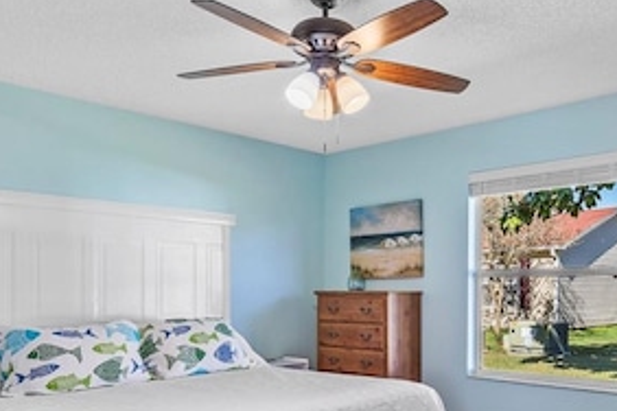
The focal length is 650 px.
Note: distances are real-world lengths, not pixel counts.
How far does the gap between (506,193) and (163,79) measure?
2379 mm

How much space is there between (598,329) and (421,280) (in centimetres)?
141

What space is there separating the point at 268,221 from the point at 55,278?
1747 mm

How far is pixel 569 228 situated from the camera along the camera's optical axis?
4290 mm

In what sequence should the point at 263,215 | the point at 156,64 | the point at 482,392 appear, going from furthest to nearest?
the point at 263,215
the point at 482,392
the point at 156,64

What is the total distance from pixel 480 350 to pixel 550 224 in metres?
1.06

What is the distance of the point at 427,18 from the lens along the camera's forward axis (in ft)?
7.59

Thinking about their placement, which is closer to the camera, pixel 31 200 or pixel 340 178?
pixel 31 200

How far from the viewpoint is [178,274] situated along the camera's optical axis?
4773 mm

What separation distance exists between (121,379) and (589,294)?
296 centimetres

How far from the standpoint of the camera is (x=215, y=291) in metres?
4.96

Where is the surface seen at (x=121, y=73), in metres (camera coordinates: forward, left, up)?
(3.92, 1.02, 0.71)

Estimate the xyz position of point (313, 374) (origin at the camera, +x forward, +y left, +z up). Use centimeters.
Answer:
(391, -4, -105)

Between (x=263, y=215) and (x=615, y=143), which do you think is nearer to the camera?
(x=615, y=143)

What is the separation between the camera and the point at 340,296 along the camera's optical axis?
501cm

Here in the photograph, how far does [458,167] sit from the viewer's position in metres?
4.84

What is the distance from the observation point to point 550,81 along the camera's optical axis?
3.82 meters

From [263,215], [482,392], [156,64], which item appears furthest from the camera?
[263,215]

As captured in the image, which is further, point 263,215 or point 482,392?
point 263,215

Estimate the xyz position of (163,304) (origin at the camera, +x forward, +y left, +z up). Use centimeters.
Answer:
(466, 100, -72)

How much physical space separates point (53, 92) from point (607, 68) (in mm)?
3285

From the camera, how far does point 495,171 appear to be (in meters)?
4.58

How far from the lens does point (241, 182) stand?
526 centimetres
